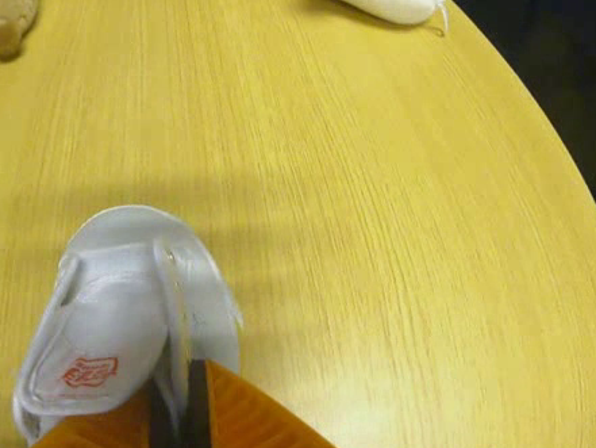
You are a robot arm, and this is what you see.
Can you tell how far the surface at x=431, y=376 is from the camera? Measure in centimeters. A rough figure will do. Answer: 23
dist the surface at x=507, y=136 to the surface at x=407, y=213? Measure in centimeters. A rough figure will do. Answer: 14
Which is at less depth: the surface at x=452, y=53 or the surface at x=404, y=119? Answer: surface at x=404, y=119
